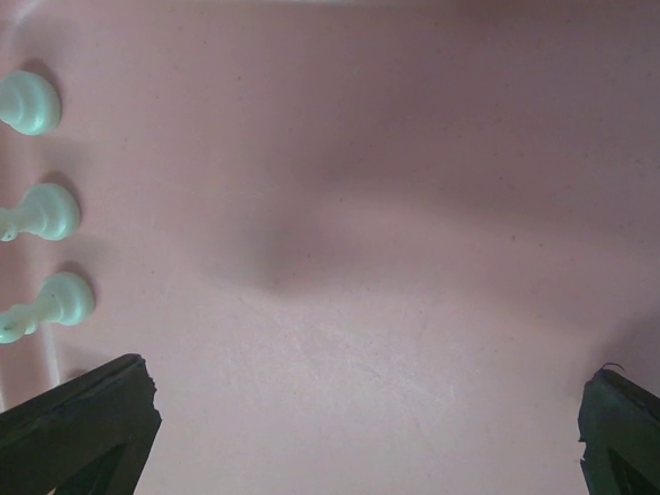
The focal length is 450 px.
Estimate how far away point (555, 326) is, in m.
0.097
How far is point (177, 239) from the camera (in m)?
0.117
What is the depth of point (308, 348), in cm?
11.6
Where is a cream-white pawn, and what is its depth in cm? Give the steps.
Pixel: (49, 213)
Endpoints: (40, 184), (40, 237)
Span in the image = 237 - 184 = 53 px
Physical span ≈ 1.4 cm
Distance = focal length × physical span / span in the image = 450 × 1.4 / 53 = 11.9 cm
